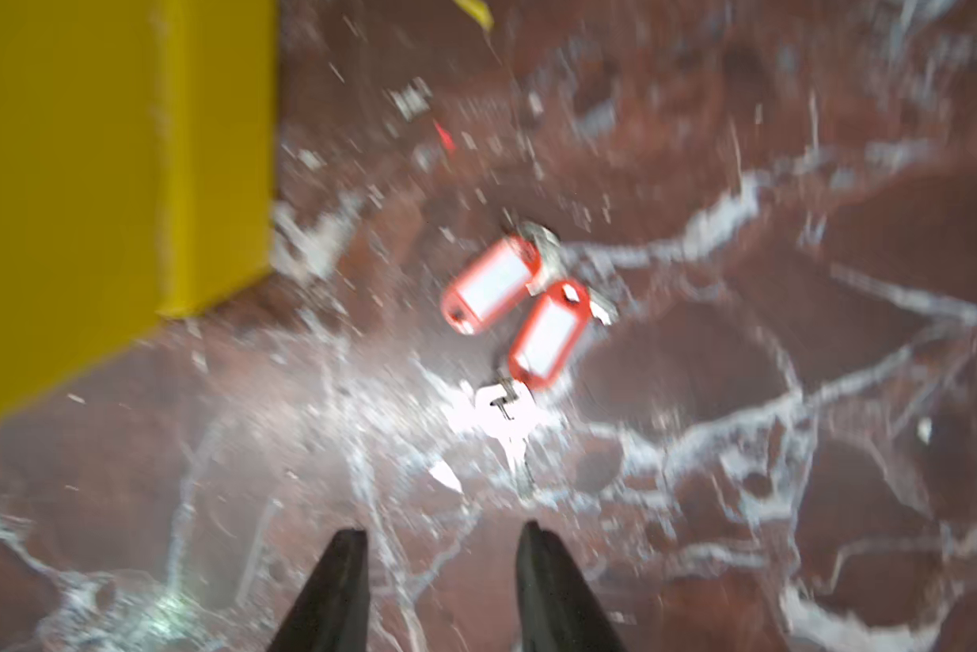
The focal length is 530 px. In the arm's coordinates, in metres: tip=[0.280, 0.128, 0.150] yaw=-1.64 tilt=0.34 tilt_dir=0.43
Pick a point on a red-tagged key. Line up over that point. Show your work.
Red-tagged key: pixel (566, 308)
Where the gripper would land: (498, 314)
Gap right in the picture: about 0.029 m
Gap up in the picture: about 0.004 m
Picture right, in the arm's axes = (cos(yaw), sin(yaw)) = (cos(-1.64), sin(-1.64)) = (-0.069, -0.998)
Picture up, in the arm's axes = (-sin(yaw), cos(yaw)) = (0.998, -0.069)
Move = gap right * picture right + gap up * picture up = 0.029 * (-0.069, -0.998) + 0.004 * (0.998, -0.069) = (0.002, -0.029) m
New position = tip + move = (0.280, 0.128) + (0.002, -0.029) = (0.282, 0.099) m
Distance to move = sqrt(0.002^2 + (-0.029)^2) = 0.029 m
Lined up already (within 0.02 m)? 0.029 >= 0.02, so no
